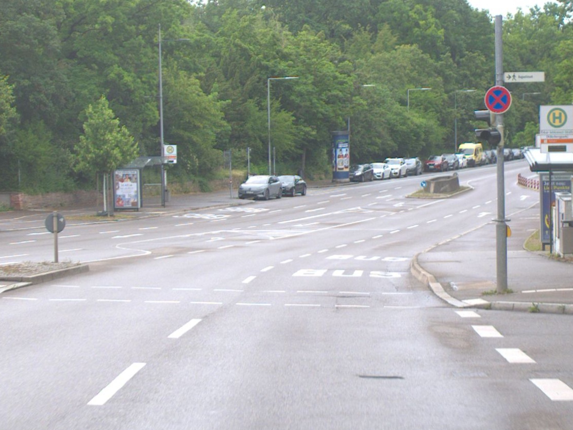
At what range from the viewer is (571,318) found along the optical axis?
2184 cm

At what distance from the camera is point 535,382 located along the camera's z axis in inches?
567

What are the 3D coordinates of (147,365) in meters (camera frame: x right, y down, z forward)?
(-1.23, 1.33, 15.68)

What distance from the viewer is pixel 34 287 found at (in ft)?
92.9

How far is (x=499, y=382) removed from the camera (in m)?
14.4

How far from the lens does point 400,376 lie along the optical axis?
1507 centimetres

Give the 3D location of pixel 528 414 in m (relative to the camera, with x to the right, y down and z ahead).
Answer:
(1.68, 1.38, 12.29)

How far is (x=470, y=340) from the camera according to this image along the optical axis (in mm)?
18725

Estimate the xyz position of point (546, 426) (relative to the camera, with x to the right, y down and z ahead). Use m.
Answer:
(1.73, 1.39, 11.71)

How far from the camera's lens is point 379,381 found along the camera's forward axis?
48.2ft

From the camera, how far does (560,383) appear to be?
14341 mm

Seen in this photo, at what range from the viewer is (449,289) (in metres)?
29.2
